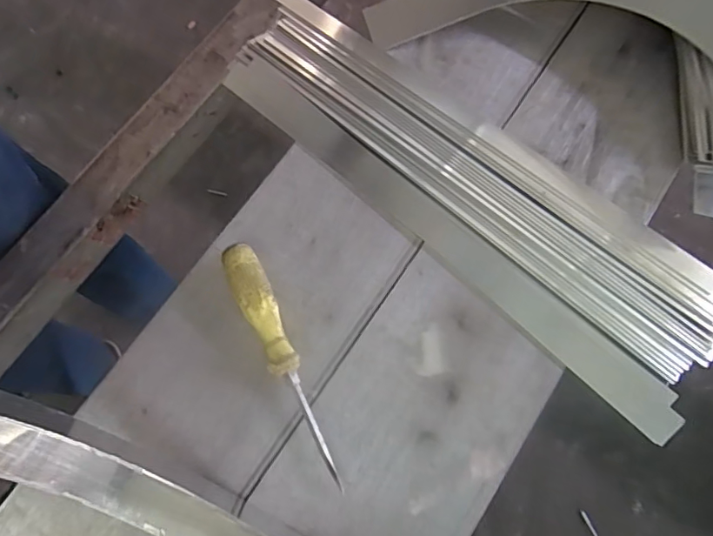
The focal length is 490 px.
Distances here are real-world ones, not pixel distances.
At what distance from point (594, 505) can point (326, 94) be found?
91.4 cm

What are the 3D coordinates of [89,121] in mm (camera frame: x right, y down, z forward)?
(-655, -360, 1208)

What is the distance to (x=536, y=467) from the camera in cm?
96.5

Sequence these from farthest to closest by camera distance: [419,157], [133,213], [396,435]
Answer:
[133,213]
[419,157]
[396,435]

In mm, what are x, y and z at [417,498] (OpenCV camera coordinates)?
(46, 172, 367)

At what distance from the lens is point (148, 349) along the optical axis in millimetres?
405

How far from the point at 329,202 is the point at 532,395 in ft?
0.77

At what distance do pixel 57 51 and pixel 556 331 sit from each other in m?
1.42

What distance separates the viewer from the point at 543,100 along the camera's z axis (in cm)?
46.2

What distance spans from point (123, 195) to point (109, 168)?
0.04 m

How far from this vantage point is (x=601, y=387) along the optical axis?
0.39 m

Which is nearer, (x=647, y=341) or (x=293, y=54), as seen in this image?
(x=647, y=341)

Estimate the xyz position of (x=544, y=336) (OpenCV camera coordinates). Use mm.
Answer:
(152, 55, 398)

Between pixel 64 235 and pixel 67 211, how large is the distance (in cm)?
3.1

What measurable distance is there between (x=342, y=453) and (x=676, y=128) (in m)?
0.41

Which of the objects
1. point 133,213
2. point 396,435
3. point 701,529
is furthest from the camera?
point 701,529

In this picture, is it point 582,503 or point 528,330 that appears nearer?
point 528,330

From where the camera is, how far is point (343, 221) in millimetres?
432

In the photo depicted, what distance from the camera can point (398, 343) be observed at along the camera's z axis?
40.1 centimetres

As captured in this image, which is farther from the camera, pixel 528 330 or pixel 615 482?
pixel 615 482

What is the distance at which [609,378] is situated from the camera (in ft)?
1.27

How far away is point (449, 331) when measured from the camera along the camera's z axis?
1.324 ft

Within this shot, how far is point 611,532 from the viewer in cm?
91.8
